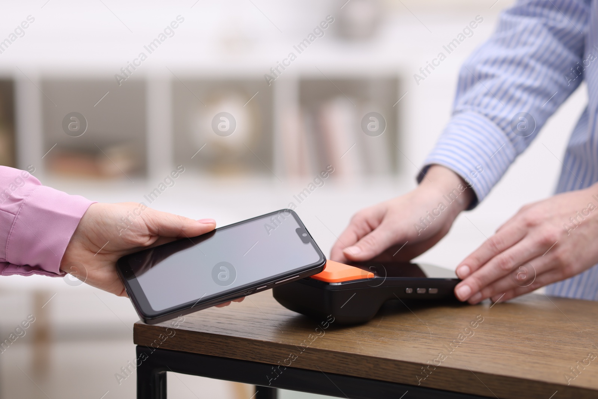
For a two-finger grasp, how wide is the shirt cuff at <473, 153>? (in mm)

about 97 millimetres

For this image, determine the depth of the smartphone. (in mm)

about 497 millimetres

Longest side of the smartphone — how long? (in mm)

about 146 millimetres

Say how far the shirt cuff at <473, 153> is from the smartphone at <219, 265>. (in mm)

about 306 millimetres

